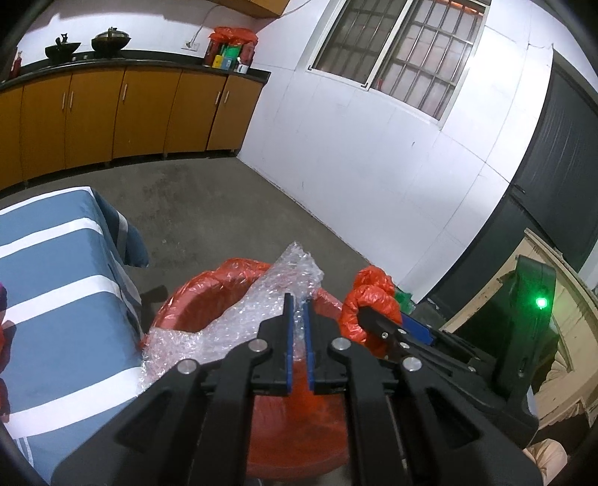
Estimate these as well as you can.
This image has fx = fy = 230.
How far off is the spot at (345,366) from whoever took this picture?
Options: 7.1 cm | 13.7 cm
7.1 cm
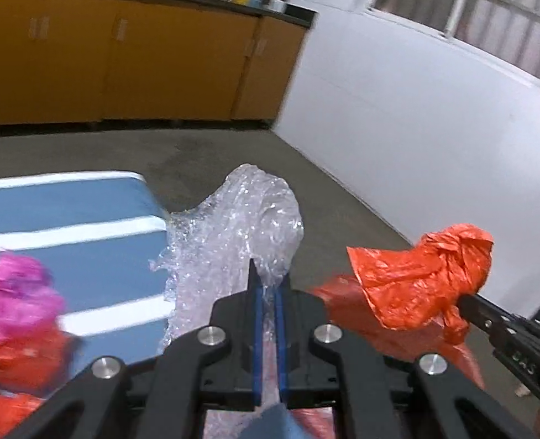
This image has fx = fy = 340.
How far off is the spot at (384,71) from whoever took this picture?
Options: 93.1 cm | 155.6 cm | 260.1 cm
155.6 cm
